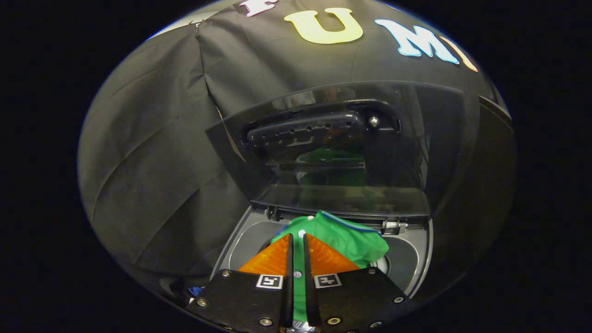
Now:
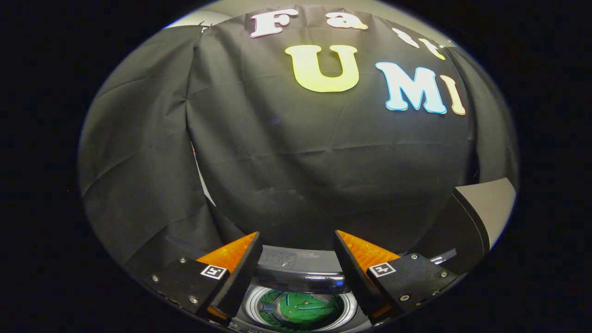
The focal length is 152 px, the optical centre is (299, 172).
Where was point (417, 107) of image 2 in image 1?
[430, 55]
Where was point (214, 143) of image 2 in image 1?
[238, 101]
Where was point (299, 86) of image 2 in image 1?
[307, 42]
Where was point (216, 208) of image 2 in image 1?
[246, 164]
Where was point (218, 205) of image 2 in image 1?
[248, 159]
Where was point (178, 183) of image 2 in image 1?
[208, 143]
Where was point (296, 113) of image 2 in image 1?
[310, 63]
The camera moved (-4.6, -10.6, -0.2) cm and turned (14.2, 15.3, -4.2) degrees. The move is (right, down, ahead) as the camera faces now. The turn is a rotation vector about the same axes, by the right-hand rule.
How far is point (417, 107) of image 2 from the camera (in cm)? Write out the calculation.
Match in image 1: (430, 55)
Lens distortion: too large to triangulate
Estimated depth ≈ 48.4 cm
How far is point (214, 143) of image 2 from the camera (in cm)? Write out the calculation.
Match in image 1: (238, 101)
Lens distortion: too large to triangulate
Estimated depth ≈ 54.4 cm
